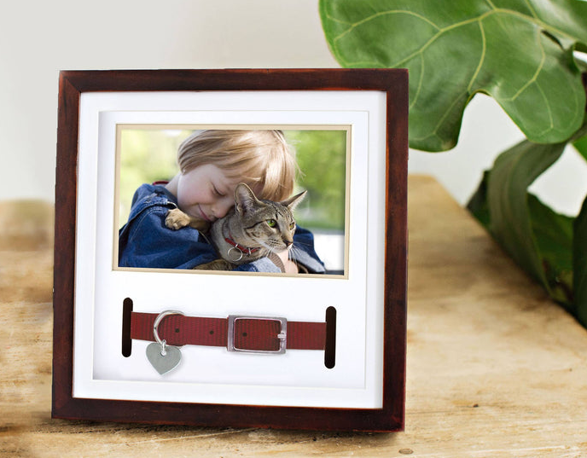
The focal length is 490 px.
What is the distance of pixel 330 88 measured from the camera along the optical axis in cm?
42

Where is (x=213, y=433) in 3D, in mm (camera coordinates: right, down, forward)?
(-70, 179, 423)

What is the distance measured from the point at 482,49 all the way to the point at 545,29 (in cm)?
10

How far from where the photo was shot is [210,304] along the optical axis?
1.42 feet

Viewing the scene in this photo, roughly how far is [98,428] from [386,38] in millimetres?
475

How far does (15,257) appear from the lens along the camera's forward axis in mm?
743

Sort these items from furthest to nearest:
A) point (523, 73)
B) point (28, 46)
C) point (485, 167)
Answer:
point (485, 167) → point (28, 46) → point (523, 73)

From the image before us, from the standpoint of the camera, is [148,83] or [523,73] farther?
[523,73]

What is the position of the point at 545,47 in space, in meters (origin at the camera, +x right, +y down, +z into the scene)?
(0.28, -0.20, 0.55)

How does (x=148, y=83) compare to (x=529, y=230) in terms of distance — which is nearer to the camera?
(x=148, y=83)

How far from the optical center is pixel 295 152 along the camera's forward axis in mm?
426

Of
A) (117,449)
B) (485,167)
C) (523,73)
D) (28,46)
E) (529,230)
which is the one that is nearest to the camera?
(117,449)

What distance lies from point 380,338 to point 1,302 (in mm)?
483

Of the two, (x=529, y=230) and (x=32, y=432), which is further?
(x=529, y=230)

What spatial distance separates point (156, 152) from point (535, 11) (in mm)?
450

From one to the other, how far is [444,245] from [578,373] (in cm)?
35

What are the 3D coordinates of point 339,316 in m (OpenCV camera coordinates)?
(0.04, 0.08, 0.43)

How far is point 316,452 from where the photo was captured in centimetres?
40

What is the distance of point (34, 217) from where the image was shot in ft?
2.96

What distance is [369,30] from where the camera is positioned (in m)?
0.52

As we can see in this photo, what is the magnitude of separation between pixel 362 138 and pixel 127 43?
0.64 metres

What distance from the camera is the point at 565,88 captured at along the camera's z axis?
0.54 meters

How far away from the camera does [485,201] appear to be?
2.99 ft
